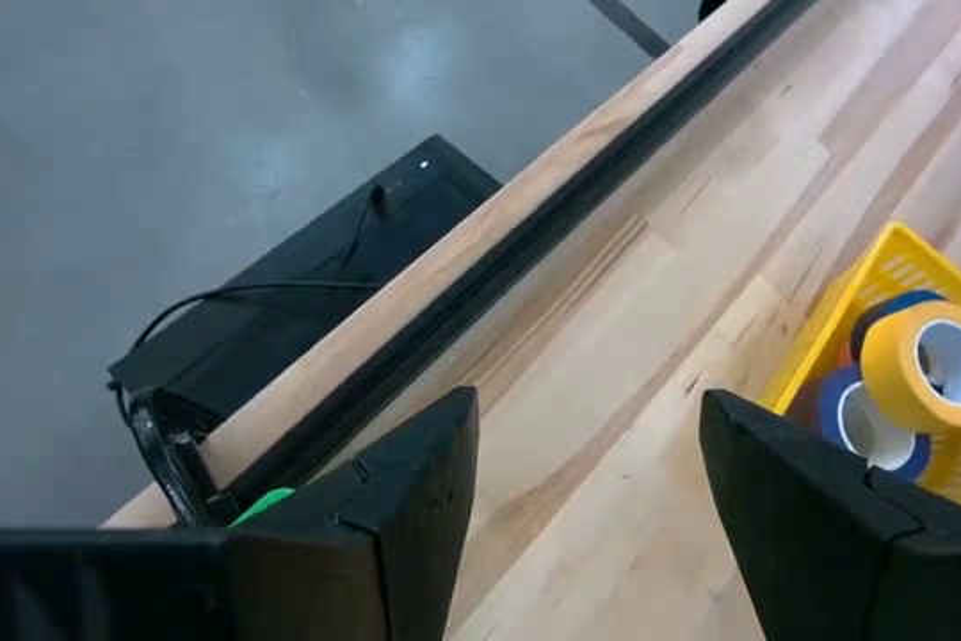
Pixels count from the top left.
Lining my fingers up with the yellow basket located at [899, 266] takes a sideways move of seven inches right.
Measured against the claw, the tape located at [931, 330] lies right.
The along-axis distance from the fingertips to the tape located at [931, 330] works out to six inches.
